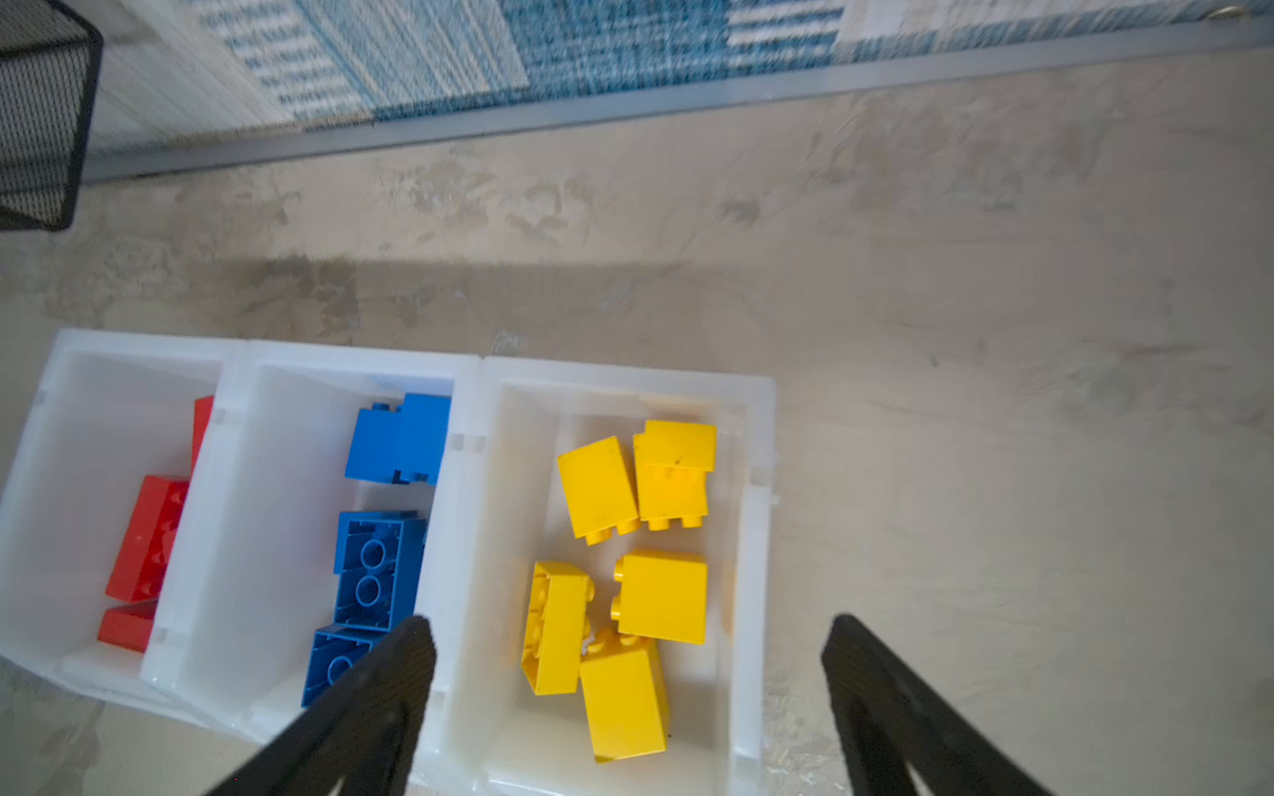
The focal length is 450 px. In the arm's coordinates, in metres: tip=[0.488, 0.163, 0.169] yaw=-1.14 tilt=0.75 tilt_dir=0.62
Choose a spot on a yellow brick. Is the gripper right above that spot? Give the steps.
Yellow brick: at (661, 601)
Where the gripper would land: (671, 579)
Offset right in the picture ≈ -0.005 m
Offset up in the picture ≈ -0.009 m
Picture right, in the arm's axes = (cos(yaw), sin(yaw)) = (cos(-1.14), sin(-1.14)) = (0.418, -0.909)
Picture up, in the arm's axes = (-sin(yaw), cos(yaw)) = (0.909, 0.418)
Move = offset right × picture right + offset up × picture up = -0.005 × (0.418, -0.909) + (-0.009) × (0.909, 0.418) = (-0.010, 0.001) m
New position = tip + move = (0.488, 0.163) + (-0.010, 0.001) = (0.478, 0.164) m
Length of the move = √((-0.010)² + 0.001²) = 0.010 m
Lined up (within 0.02 m)? 0.010 < 0.02, so yes
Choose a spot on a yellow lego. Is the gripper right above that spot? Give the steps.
Yellow lego: at (621, 672)
Where the gripper would land: (671, 579)
Offset right in the picture ≈ -0.023 m
Offset up in the picture ≈ -0.037 m
Picture right, in the arm's axes = (cos(yaw), sin(yaw)) = (cos(-1.14), sin(-1.14)) = (0.418, -0.909)
Picture up, in the arm's axes = (-sin(yaw), cos(yaw)) = (0.909, 0.418)
Move = offset right × picture right + offset up × picture up = -0.023 × (0.418, -0.909) + (-0.037) × (0.909, 0.418) = (-0.043, 0.005) m
New position = tip + move = (0.488, 0.163) + (-0.043, 0.005) = (0.445, 0.168) m
Length of the move = √((-0.043)² + 0.005²) = 0.043 m
Lined up (within 0.02 m)? 0.043 ≥ 0.02, so no
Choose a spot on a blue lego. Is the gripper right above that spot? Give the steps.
Blue lego: at (342, 645)
Where the gripper would land: (671, 579)
Offset right in the picture ≈ -0.165 m
Offset up in the picture ≈ -0.030 m
Picture right, in the arm's axes = (cos(yaw), sin(yaw)) = (cos(-1.14), sin(-1.14)) = (0.418, -0.909)
Picture up, in the arm's axes = (-sin(yaw), cos(yaw)) = (0.909, 0.418)
Move = offset right × picture right + offset up × picture up = -0.165 × (0.418, -0.909) + (-0.030) × (0.909, 0.418) = (-0.096, 0.137) m
New position = tip + move = (0.488, 0.163) + (-0.096, 0.137) = (0.392, 0.300) m
Length of the move = √((-0.096)² + 0.137²) = 0.167 m
Lined up (within 0.02 m)? 0.167 ≥ 0.02, so no
